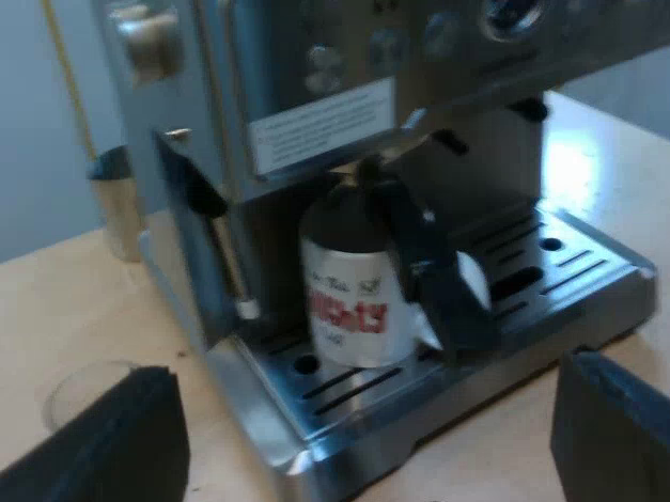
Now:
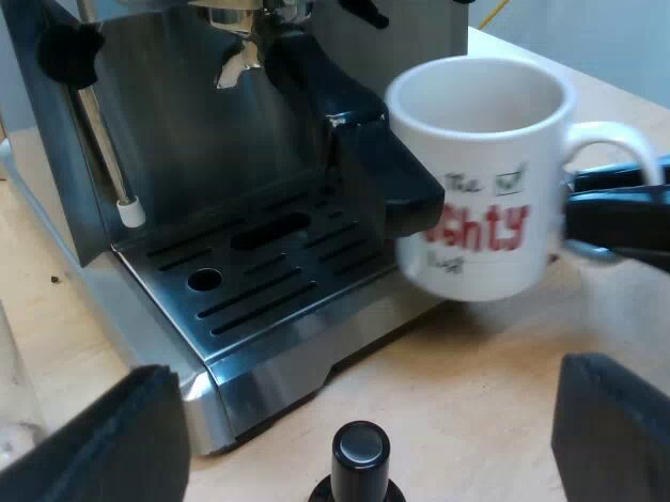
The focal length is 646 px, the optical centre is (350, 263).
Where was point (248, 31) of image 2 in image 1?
[351, 173]
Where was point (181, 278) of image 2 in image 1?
[288, 362]
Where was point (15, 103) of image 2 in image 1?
[160, 219]
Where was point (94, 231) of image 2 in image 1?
[218, 320]
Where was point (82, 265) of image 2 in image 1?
[208, 348]
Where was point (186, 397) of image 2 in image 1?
[289, 472]
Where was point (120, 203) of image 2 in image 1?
[241, 300]
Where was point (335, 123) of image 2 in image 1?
[417, 270]
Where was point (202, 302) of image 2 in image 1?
[306, 385]
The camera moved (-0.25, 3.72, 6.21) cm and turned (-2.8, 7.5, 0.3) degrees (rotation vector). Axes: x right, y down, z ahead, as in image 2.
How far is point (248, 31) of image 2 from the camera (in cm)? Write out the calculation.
In image 1: (351, 173)
Lens distortion: small
Without the rotation = (351, 173) rotated by (2.8, -7.5, -0.3) degrees = (265, 140)
Parallax in y = 140 - 31 = 109 px
Pixels from centre = 140 - 263 = -123 px
Depth = (focal length * move down - pixels from centre * move ahead) / parallax = (646 * 3.72 - (-123) * 6.21) / 109 = (2403.12 - (-763.83)) / 109 = 3166.95 / 109 = 29.1 cm
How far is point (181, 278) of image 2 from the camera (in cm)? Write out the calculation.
In image 1: (288, 362)
Lens distortion: small
Without the rotation = (288, 362) rotated by (2.8, -7.5, -0.3) degrees = (202, 332)
Parallax in y = 332 - 278 = 54 px
Pixels from centre = 332 - 263 = 69 px
Depth = (focal length * move down - pixels from centre * move ahead) / parallax = (646 * 3.72 - 69 * 6.21) / 54 = (2403.12 - 428.49) / 54 = 1974.63 / 54 = 36.6 cm
